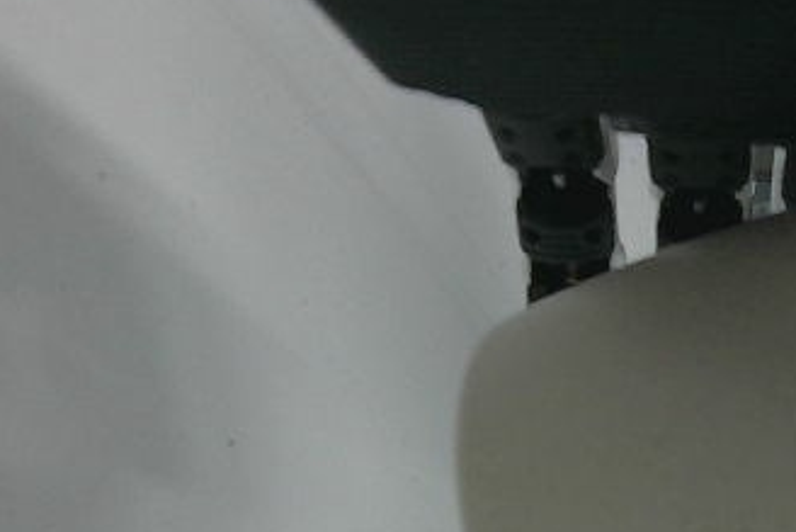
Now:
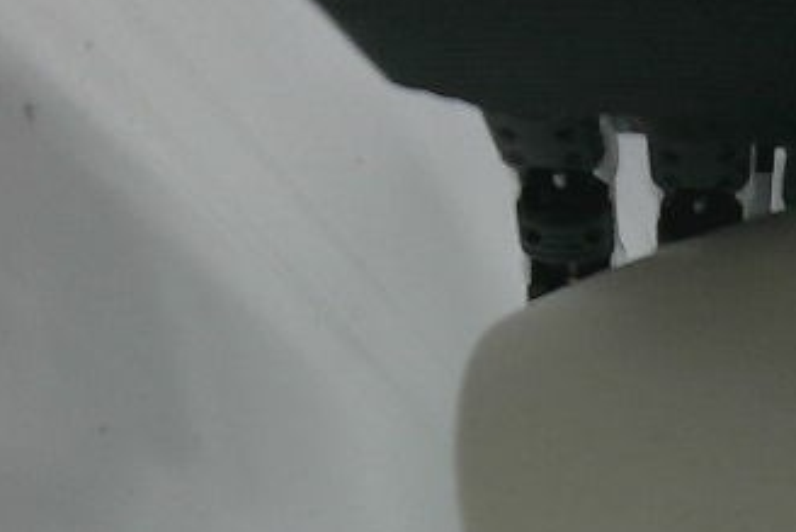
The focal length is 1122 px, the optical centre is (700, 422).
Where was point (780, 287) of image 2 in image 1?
moved
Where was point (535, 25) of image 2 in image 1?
on the gripper
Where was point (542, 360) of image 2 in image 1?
moved
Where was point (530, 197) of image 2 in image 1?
on the gripper
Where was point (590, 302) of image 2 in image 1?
on the gripper
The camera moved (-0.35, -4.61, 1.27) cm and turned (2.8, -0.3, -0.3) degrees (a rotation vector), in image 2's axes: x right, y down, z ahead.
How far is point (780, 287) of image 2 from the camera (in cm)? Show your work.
Same point in image 1: it moved, so can't triangulate
Estimated depth ≈ 11.8 cm
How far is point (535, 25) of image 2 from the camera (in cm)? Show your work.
Same point in image 1: it moves with the camera, so can't triangulate
Estimated depth ≈ 9.0 cm
